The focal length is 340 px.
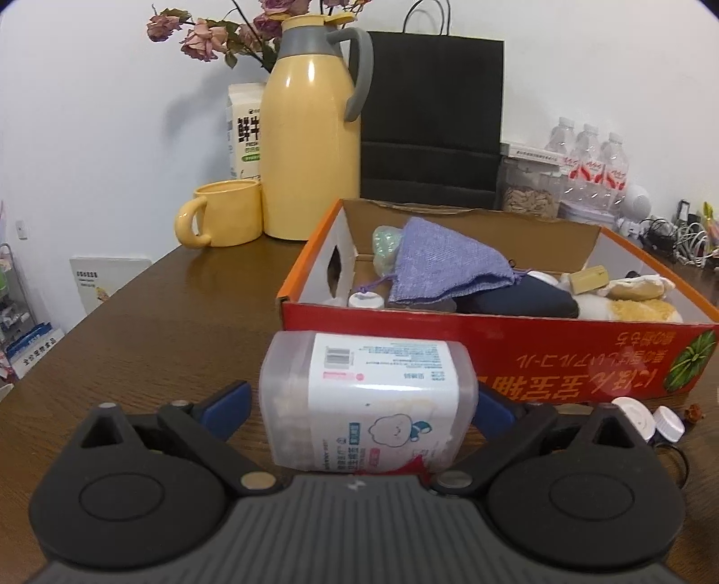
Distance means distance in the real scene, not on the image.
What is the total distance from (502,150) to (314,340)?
0.471 meters

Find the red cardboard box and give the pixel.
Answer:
[517,346]

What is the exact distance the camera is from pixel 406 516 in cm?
4.9

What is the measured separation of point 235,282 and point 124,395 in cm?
17.4

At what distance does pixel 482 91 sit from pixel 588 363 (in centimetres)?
45.8

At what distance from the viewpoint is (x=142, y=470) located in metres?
0.053

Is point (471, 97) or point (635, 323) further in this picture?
point (471, 97)

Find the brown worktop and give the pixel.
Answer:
[157,323]

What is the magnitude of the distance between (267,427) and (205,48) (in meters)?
0.499

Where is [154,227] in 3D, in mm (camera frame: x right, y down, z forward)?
(-526, -189, 743)

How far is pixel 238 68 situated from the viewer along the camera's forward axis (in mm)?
542

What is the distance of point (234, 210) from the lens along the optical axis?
1.319 ft

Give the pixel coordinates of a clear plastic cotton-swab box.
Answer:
(366, 404)

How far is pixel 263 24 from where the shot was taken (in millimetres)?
341

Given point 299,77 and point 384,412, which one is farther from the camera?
point 299,77

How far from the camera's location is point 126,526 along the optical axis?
1.46 inches

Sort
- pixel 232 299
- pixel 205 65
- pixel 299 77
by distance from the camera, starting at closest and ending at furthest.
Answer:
pixel 232 299
pixel 299 77
pixel 205 65

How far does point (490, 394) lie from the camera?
4.63 inches

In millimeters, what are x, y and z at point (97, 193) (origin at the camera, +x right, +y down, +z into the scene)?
(-744, -305, 711)

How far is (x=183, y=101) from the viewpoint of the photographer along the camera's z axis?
58.2 cm

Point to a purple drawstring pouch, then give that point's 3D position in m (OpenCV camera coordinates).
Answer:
[438,264], at (0.061, -0.027, 0.250)
